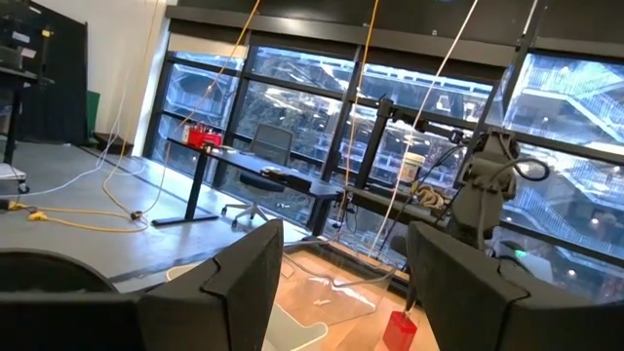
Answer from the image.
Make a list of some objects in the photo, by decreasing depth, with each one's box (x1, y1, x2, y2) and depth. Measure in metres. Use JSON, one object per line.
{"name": "black office chair", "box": [221, 124, 293, 227], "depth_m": 3.669}
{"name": "red tool box", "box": [186, 128, 222, 148], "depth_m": 2.597}
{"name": "black desk", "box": [152, 138, 343, 236], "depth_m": 2.177}
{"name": "white plastic bucket", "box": [399, 152, 425, 183], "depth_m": 1.544}
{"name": "clear plastic sheet", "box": [276, 243, 395, 326], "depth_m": 0.682}

